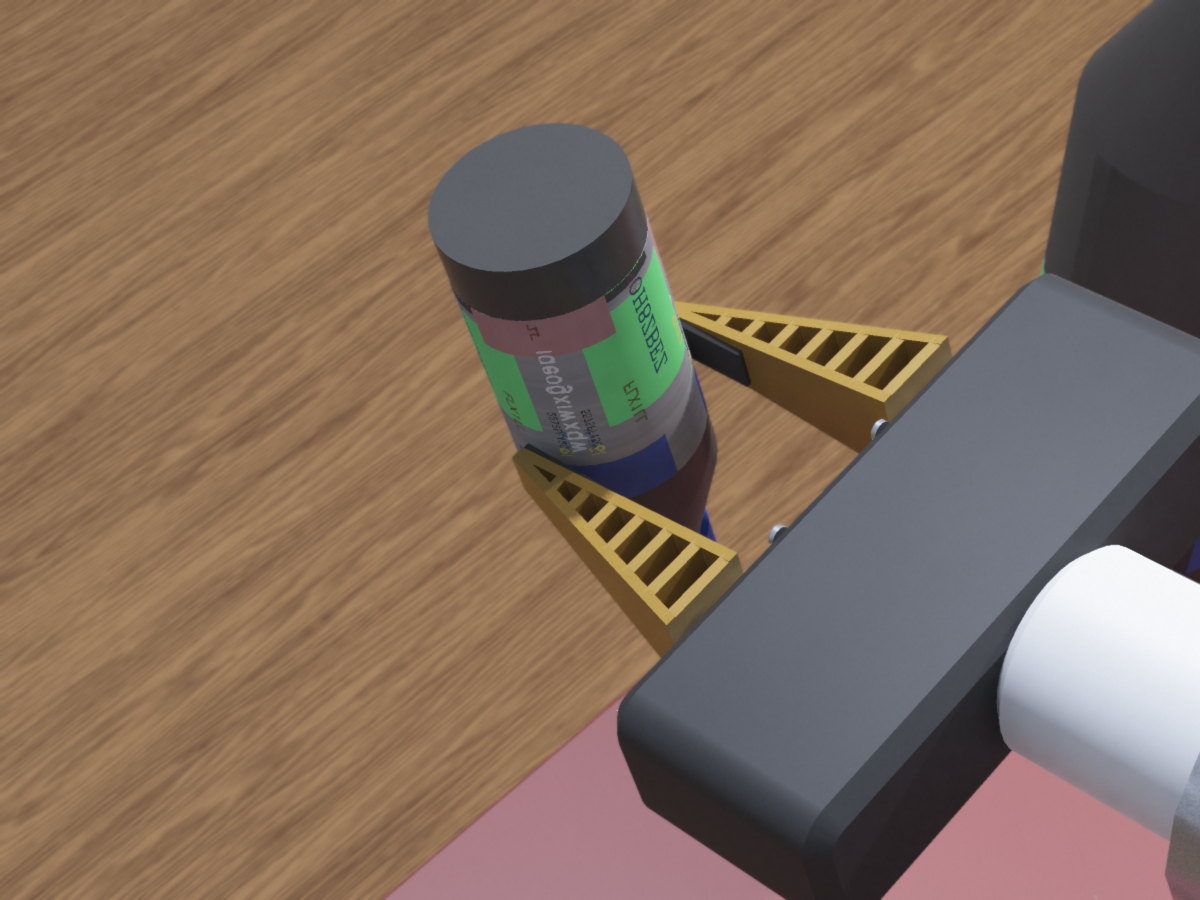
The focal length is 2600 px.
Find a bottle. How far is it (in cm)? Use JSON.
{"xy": [577, 314], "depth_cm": 55.3}
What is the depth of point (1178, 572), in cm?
93.8
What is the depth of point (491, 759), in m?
1.819
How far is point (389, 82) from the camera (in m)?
2.250
